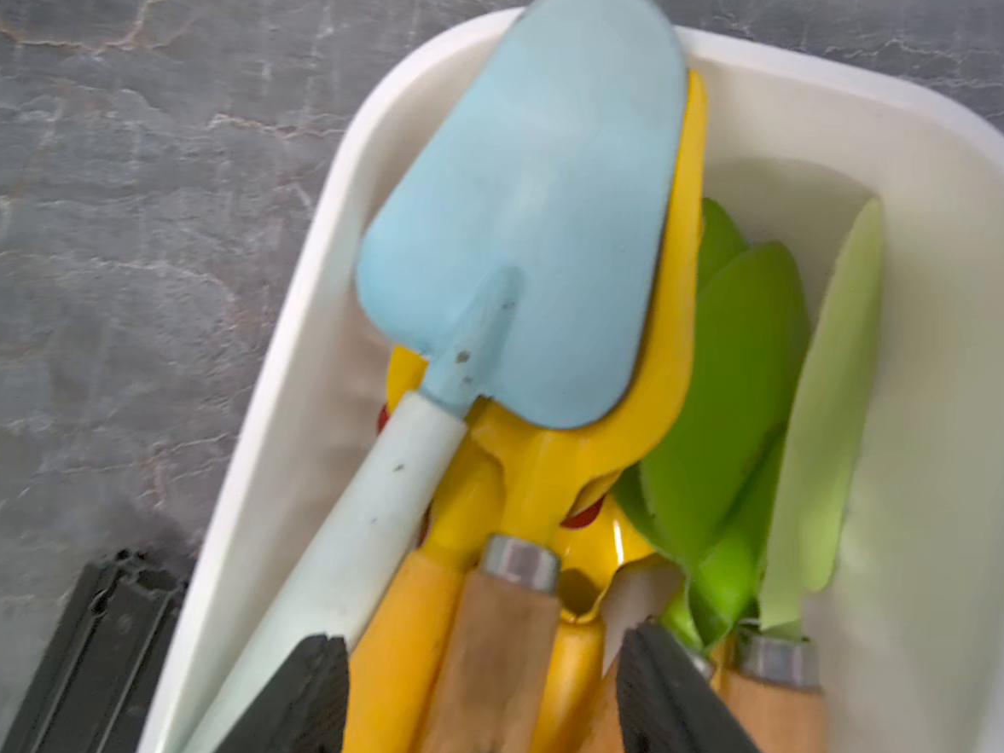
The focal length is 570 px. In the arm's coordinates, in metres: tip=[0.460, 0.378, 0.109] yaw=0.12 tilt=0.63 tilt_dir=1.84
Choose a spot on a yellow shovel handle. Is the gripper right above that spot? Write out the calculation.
Yellow shovel handle: at (397, 699)
Going straight down, the gripper lands at: (497, 634)
Gap right in the image ~ -0.022 m
Gap up in the image ~ -0.014 m
Image right, in the arm's axes = (cos(yaw), sin(yaw)) = (cos(0.12), sin(0.12)) = (0.993, 0.120)
Image up, in the arm's axes = (-sin(yaw), cos(yaw)) = (-0.120, 0.993)
Move = gap right * image right + gap up * image up = -0.022 * (0.993, 0.120) + (-0.014) * (-0.120, 0.993) = (-0.020, -0.017) m
Target = tip + move = (0.460, 0.378) + (-0.020, -0.017) = (0.440, 0.361) m
Distance to move = sqrt((-0.020)**2 + (-0.017)**2) = 0.026 m
Lined up (within 0.02 m)? 0.026 >= 0.02, so no
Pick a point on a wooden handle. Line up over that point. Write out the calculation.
Wooden handle: at (473, 708)
Going straight down, the gripper lands at: (497, 634)
Gap right in the image ~ -0.005 m
Gap up in the image ~ -0.013 m
Image right, in the arm's axes = (cos(yaw), sin(yaw)) = (cos(0.12), sin(0.12)) = (0.993, 0.120)
Image up, in the arm's axes = (-sin(yaw), cos(yaw)) = (-0.120, 0.993)
Move = gap right * image right + gap up * image up = -0.005 * (0.993, 0.120) + (-0.013) * (-0.120, 0.993) = (-0.003, -0.014) m
Target = tip + move = (0.460, 0.378) + (-0.003, -0.014) = (0.457, 0.364) m
Distance to move = sqrt((-0.003)**2 + (-0.014)**2) = 0.014 m
Lined up before the move (within 0.02 m)? 0.014 < 0.02, so yes
